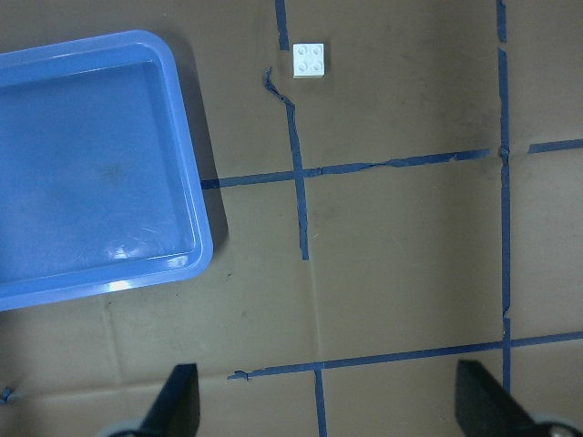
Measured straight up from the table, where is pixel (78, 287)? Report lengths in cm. Roughly 2.8 centimetres
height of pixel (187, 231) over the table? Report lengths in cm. Roughly 0.0 centimetres
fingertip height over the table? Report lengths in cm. Roughly 33.6 centimetres
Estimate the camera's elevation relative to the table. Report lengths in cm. Roughly 48.3 centimetres
